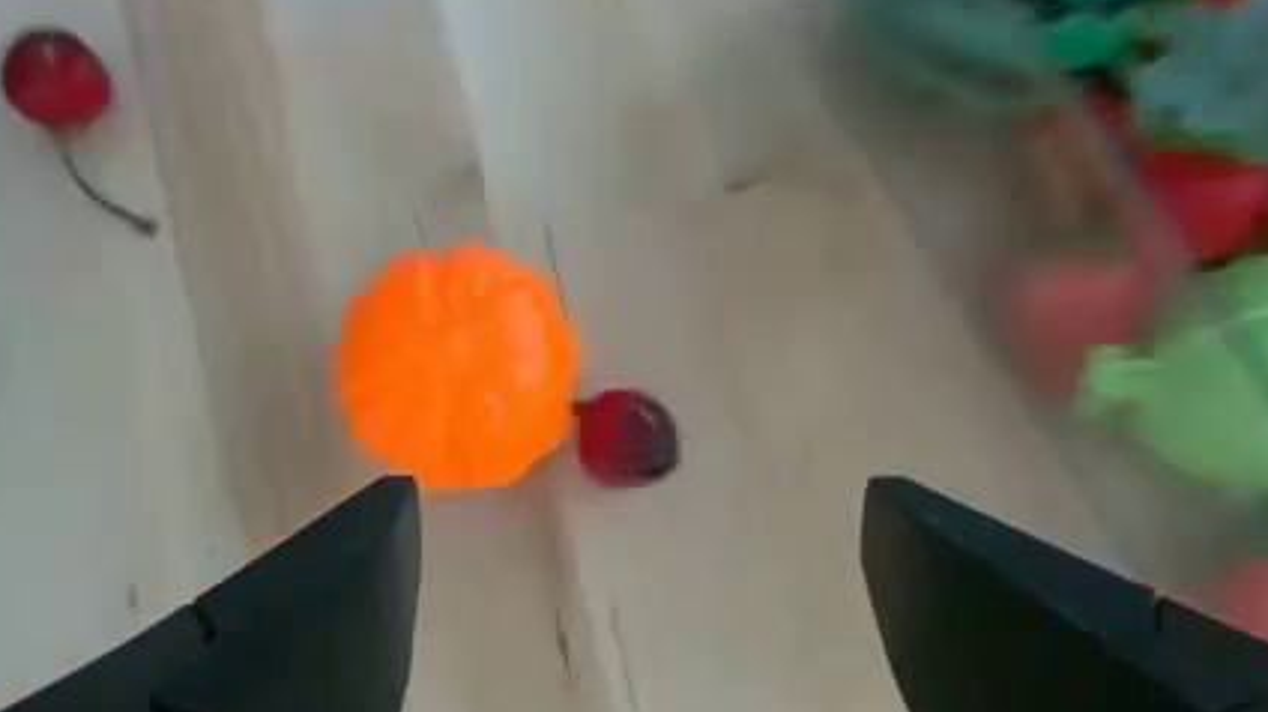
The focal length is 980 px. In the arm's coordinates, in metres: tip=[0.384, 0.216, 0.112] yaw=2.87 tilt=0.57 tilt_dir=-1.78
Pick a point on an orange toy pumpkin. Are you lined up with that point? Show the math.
Orange toy pumpkin: pixel (456, 366)
Going straight down, the gripper lands at: (640, 539)
Gap right in the picture ≈ -0.037 m
Gap up in the picture ≈ 0.032 m
Picture right, in the arm's axes = (cos(yaw), sin(yaw)) = (cos(2.87), sin(2.87)) = (-0.963, 0.268)
Picture up, in the arm's axes = (-sin(yaw), cos(yaw)) = (-0.268, -0.963)
Move = gap right * picture right + gap up * picture up = -0.037 * (-0.963, 0.268) + 0.032 * (-0.268, -0.963) = (0.027, -0.041) m
New position = tip + move = (0.384, 0.216) + (0.027, -0.041) = (0.411, 0.175) m
Length of the move = sqrt(0.027^2 + (-0.041)^2) = 0.049 m
Lined up (within 0.02 m)? 0.049 >= 0.02, so no
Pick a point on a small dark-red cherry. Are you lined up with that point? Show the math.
Small dark-red cherry: pixel (623, 438)
Going straight down, the gripper lands at: (640, 539)
Gap right in the picture ≈ -0.005 m
Gap up in the picture ≈ 0.020 m
Picture right, in the arm's axes = (cos(yaw), sin(yaw)) = (cos(2.87), sin(2.87)) = (-0.963, 0.268)
Picture up, in the arm's axes = (-sin(yaw), cos(yaw)) = (-0.268, -0.963)
Move = gap right * picture right + gap up * picture up = -0.005 * (-0.963, 0.268) + 0.020 * (-0.268, -0.963) = (-0.001, -0.021) m
New position = tip + move = (0.384, 0.216) + (-0.001, -0.021) = (0.383, 0.195) m
Length of the move = sqrt((-0.001)^2 + (-0.021)^2) = 0.021 m
Lined up (within 0.02 m)? 0.021 >= 0.02, so no
